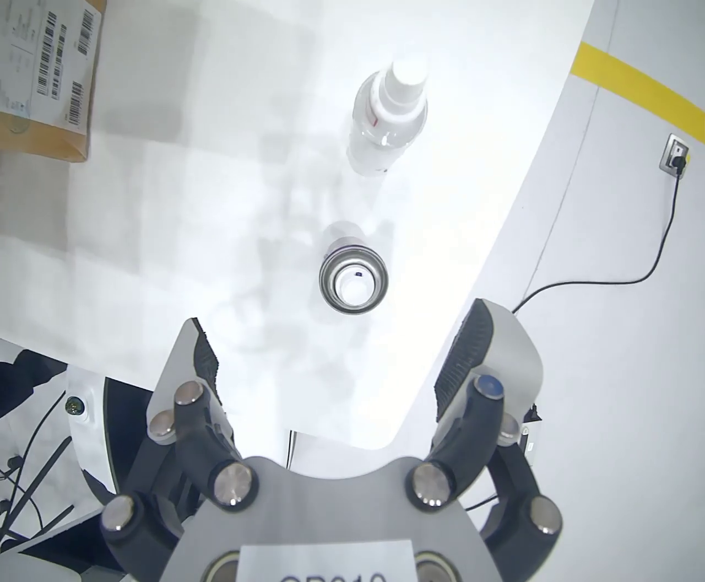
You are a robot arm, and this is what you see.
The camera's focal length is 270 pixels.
[request] Work out how far pixel (106, 251) is from the camera's viewpoint. (in centimeters) No need to be exact.
[reply] 25
[request] How much further away from here is pixel (496, 100) than pixel (362, 275), in centimeters? No need to be exact.
[reply] 5
[request] Give me the direct distance from pixel (454, 27) to pixel (496, 100). (in centimeters) No need to be exact.
[reply] 7
